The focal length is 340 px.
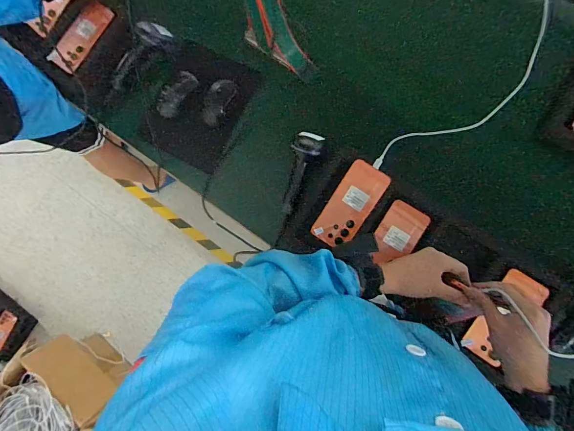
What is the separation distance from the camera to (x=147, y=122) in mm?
739

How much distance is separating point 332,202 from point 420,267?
8.69 inches

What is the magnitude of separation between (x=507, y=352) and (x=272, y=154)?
0.51m

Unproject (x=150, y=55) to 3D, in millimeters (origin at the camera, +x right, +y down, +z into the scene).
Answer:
(-295, -345, 737)

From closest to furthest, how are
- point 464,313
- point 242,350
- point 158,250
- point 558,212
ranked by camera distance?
point 242,350 < point 464,313 < point 558,212 < point 158,250

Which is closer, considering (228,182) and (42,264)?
(228,182)

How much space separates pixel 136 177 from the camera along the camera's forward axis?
1456mm

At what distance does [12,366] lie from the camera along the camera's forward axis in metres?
1.05

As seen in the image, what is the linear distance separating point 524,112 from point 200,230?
116.1 cm

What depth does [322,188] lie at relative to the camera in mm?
665

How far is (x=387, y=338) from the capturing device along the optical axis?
36.2 cm

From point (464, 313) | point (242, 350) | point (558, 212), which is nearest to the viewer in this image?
point (242, 350)

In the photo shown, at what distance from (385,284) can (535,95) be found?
49.6 cm

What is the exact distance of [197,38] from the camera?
0.73 meters

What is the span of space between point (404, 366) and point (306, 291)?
0.15 metres

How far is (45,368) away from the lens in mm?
1070

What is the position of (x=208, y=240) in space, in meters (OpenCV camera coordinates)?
(-0.331, 0.106, 1.433)

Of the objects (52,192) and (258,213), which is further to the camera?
(52,192)

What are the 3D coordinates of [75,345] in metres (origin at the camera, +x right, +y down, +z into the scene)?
(-0.725, 0.443, 1.167)

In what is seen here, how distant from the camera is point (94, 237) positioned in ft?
4.83

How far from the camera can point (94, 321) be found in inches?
56.26

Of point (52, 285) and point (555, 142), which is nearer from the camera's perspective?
point (555, 142)

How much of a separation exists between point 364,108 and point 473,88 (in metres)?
0.19
